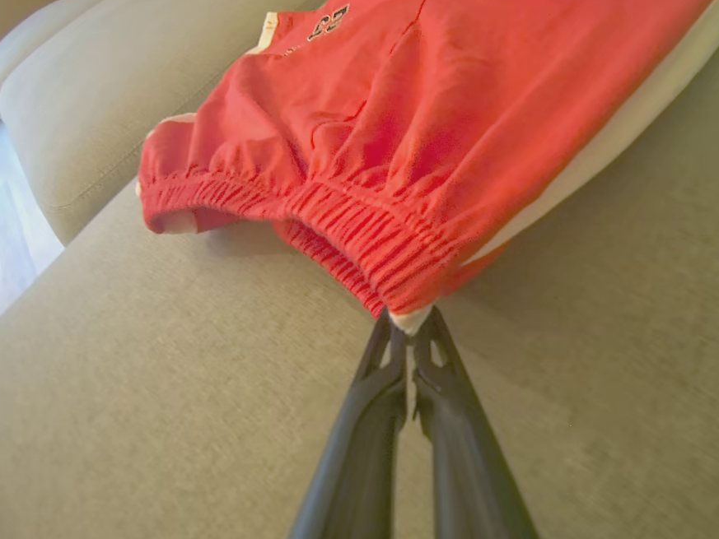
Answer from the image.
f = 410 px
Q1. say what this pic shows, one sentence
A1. A gripper's dark jaws are at the elasticated edge of a red garment with white trim, lying on a beige upholstered surface.

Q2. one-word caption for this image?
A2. Clothing

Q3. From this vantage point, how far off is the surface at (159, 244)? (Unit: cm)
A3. 26.2 cm.

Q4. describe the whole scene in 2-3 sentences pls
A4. A red piece of clothing with white side stripes and a gathered elastic edge lies on a beige, sofa-like surface. Dark gripper jaws come in from the bottom of the frame and meet a white corner of the fabric. More beige padding is visible at the upper left, with a bright patch at the left edge.

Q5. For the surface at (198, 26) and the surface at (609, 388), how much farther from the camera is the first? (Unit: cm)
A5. 50.1 cm.

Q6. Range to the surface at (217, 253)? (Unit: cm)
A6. 22.9 cm.

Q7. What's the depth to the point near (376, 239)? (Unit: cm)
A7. 11.9 cm.

